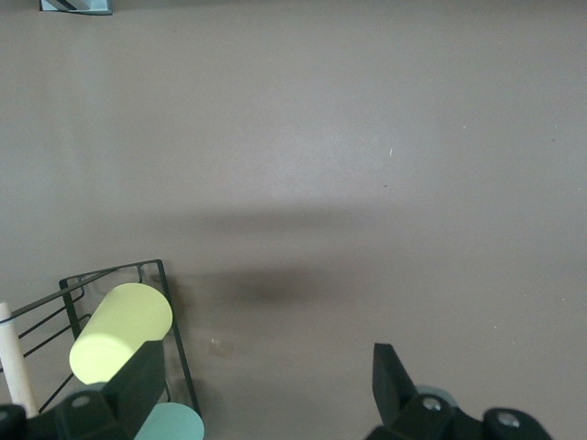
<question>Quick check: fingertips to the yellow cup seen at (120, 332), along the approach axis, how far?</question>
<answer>0.146 meters.</answer>
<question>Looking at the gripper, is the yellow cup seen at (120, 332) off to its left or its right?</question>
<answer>Left.</answer>
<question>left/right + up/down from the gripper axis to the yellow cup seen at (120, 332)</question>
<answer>0.144 meters left; 0.056 meters down.</answer>
